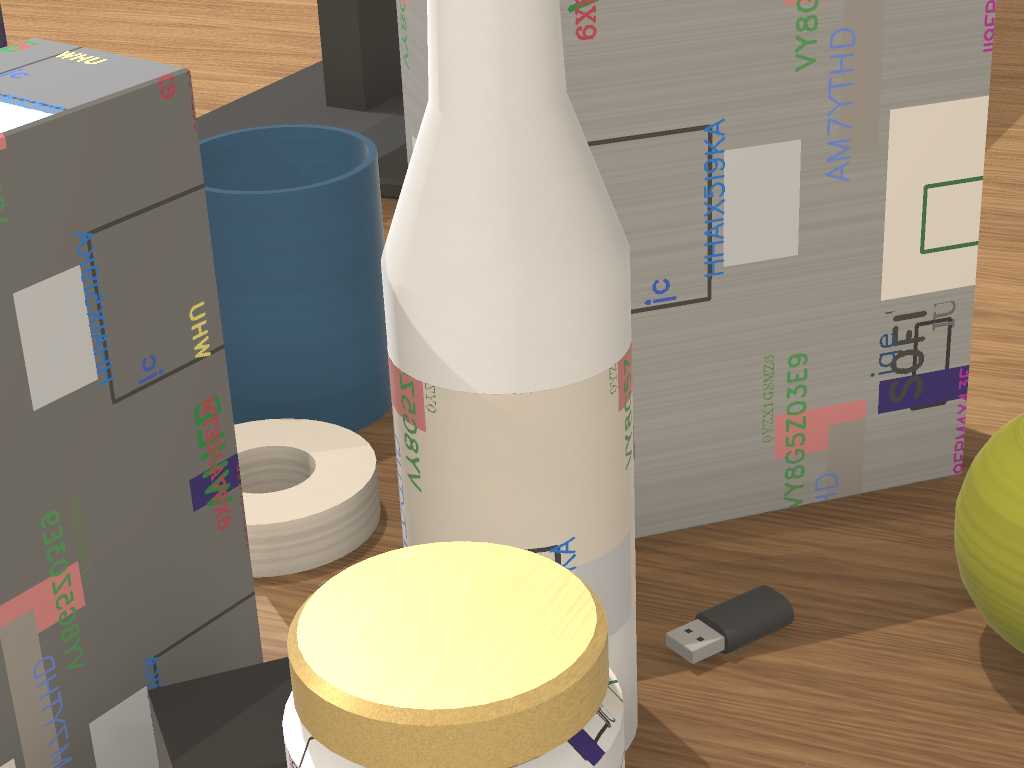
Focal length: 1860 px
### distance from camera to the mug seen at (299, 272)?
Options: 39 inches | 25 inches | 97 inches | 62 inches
25 inches

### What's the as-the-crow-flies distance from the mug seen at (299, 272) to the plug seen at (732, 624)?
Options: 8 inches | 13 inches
8 inches

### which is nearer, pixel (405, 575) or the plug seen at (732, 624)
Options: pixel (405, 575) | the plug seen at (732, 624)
pixel (405, 575)

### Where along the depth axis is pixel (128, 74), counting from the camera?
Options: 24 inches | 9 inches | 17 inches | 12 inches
17 inches

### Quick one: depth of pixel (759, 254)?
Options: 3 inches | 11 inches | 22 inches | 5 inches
22 inches

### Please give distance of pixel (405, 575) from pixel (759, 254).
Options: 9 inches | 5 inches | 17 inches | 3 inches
9 inches

